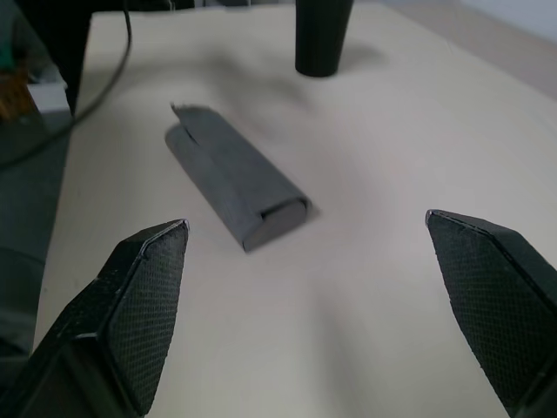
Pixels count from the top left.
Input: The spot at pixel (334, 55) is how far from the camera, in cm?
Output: 45.0 cm
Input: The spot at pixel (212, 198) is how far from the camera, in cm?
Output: 27.3 cm
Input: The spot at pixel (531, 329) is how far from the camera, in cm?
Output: 6.1 cm
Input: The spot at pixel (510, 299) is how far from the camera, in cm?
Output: 6.6 cm
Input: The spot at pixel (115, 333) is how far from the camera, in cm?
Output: 5.8 cm
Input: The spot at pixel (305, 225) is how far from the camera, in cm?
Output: 27.1 cm
